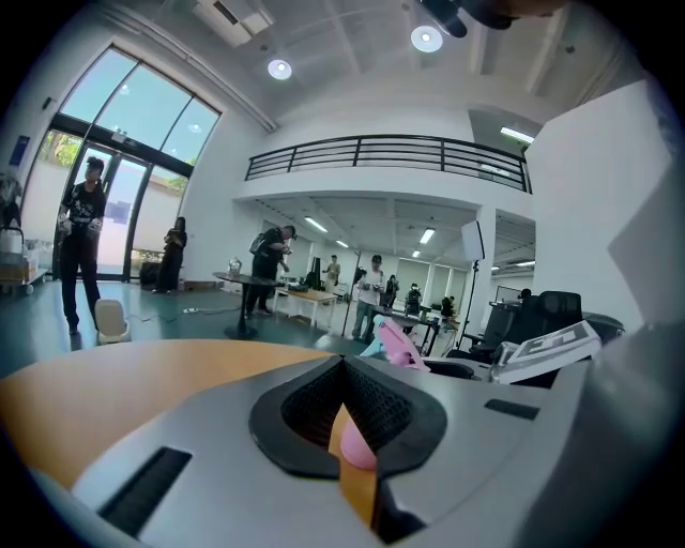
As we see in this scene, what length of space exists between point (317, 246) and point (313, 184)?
3141 millimetres

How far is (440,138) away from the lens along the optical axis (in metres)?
1.632

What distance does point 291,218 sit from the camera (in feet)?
14.497

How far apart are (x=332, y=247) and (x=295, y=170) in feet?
9.411

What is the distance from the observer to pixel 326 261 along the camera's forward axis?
5.260 metres

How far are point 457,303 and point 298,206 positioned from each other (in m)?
5.159

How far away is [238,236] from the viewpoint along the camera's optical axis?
318.7 cm

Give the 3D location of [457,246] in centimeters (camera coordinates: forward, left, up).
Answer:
(339.0, -278.1, 71.5)

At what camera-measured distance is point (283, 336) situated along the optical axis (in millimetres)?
1782

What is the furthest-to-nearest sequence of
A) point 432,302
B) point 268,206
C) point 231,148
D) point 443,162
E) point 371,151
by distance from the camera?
point 432,302 > point 268,206 > point 231,148 > point 371,151 > point 443,162

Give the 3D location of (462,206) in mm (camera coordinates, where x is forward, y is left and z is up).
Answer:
(1602, -1461, 854)

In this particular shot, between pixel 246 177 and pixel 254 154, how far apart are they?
0.620m

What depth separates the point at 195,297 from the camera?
2.054m

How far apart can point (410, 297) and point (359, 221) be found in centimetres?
199.3

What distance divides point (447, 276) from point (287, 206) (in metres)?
4.859

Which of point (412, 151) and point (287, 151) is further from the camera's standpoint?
point (287, 151)

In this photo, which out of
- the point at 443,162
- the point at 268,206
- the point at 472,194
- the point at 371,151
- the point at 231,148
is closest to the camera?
the point at 472,194

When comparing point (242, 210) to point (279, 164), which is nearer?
point (279, 164)

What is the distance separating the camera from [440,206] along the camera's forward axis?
6.792 feet

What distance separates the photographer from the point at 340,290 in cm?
502.7

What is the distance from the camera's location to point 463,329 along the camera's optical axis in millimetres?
1183

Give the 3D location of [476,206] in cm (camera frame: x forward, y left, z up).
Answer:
(148.7, -157.9, 82.7)

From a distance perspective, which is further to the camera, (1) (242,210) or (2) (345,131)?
(1) (242,210)
